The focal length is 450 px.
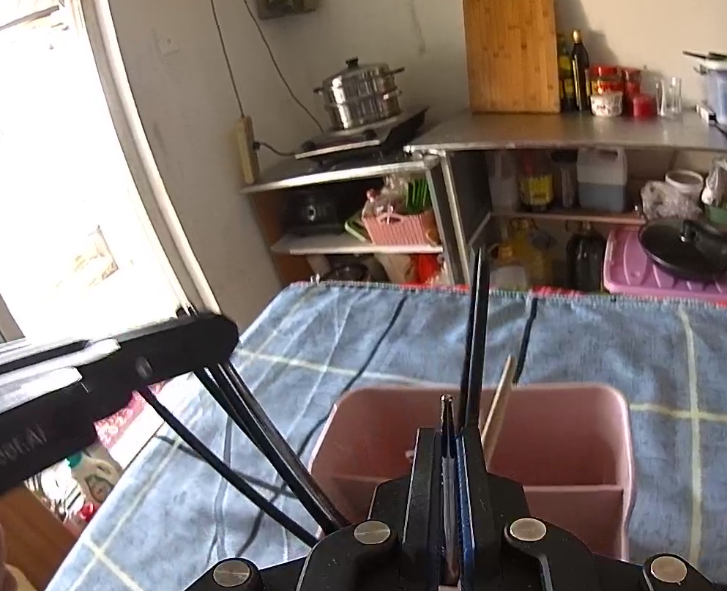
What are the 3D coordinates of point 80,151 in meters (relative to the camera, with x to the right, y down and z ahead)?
(-1.834, -0.927, 2.356)

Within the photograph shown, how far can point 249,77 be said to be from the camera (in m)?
1.468

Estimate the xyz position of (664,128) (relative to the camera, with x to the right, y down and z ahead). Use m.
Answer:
(0.764, -0.464, 0.935)

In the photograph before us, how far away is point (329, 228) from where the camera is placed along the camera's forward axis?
1.574 m

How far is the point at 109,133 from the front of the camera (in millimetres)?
1221

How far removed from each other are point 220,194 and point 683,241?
4.731 feet

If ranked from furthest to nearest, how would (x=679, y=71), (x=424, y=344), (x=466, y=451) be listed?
(x=679, y=71), (x=424, y=344), (x=466, y=451)

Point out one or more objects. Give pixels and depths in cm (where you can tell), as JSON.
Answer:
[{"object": "slim metal-tipped stick", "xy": [446, 417]}, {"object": "pink plastic bin", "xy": [564, 424], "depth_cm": 20.4}]

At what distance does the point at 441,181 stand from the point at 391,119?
29.3cm

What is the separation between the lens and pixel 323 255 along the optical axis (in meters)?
1.808

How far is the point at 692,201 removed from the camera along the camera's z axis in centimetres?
108.6

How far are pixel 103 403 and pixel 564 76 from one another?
1.477 meters

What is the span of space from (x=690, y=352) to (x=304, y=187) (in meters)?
1.419

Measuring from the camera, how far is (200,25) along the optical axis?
1.261 meters

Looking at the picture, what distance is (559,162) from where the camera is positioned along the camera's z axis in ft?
4.278

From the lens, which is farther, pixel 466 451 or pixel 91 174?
pixel 91 174

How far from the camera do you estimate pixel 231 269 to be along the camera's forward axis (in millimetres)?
1555

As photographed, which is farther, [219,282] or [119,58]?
[219,282]
